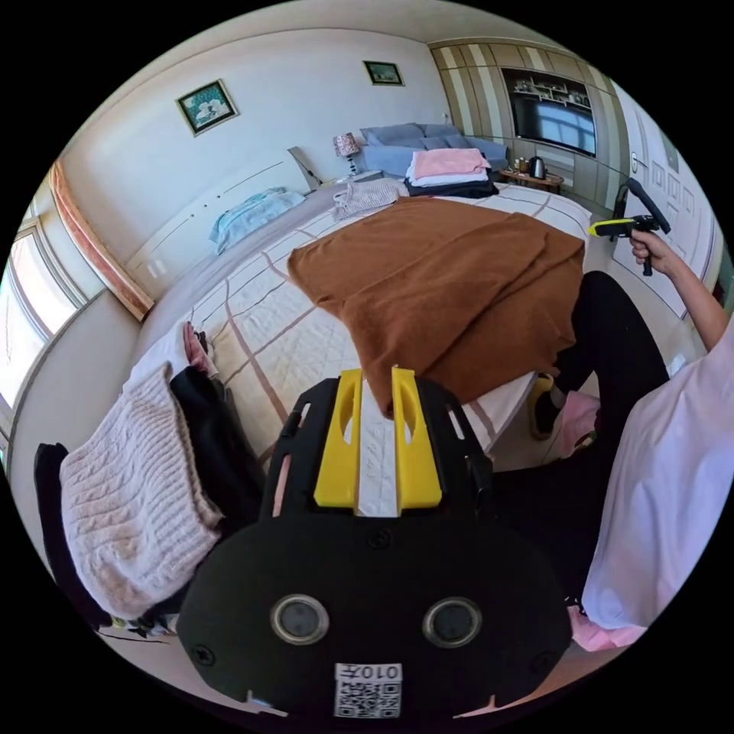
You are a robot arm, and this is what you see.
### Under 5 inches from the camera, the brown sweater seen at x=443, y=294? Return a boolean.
false

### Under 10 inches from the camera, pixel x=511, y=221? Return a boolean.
false

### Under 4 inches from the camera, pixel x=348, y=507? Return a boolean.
true

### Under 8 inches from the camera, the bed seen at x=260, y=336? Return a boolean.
false

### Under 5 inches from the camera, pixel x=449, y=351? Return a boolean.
false

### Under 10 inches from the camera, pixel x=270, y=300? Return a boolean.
false

